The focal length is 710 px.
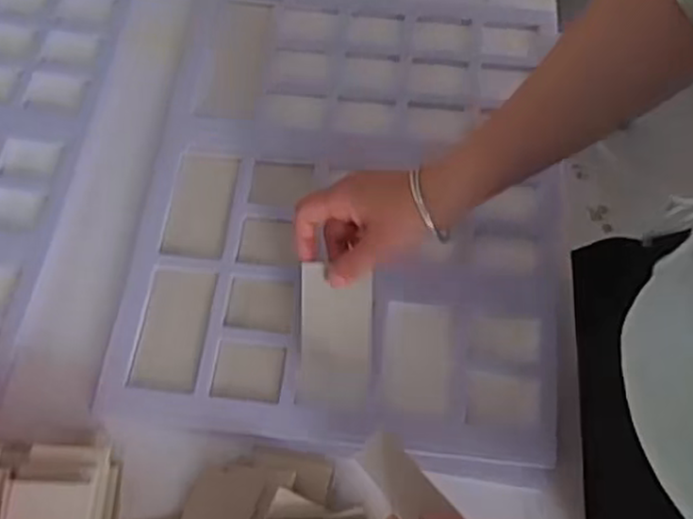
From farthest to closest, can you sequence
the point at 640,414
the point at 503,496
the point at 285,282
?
the point at 285,282, the point at 503,496, the point at 640,414

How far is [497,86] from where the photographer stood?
650 millimetres

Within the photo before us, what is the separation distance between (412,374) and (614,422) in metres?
0.156

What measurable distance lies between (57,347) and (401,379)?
27.9cm

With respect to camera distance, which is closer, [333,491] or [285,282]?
[333,491]

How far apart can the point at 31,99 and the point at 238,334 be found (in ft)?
1.015

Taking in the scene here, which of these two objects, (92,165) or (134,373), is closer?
(134,373)

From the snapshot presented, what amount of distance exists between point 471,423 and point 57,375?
1.080ft

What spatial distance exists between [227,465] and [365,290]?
169 mm

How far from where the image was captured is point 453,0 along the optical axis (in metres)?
0.696

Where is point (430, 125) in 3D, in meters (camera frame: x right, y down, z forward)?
(0.076, -0.121, 0.636)

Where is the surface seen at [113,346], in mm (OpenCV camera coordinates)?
(-186, 69, 573)

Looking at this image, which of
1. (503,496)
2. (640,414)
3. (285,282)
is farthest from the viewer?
(285,282)

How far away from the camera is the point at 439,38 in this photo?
0.673 meters

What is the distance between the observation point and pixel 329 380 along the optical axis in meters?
0.550

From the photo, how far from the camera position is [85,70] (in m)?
0.672

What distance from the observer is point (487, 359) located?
554mm

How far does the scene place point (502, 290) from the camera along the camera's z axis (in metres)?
0.577

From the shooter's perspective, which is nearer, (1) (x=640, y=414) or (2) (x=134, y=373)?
(1) (x=640, y=414)

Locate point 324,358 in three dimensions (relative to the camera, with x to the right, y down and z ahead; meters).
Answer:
(-0.017, 0.077, 0.554)

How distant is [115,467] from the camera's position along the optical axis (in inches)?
21.13

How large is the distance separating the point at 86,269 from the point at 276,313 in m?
0.164

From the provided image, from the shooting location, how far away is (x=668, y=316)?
40.9cm
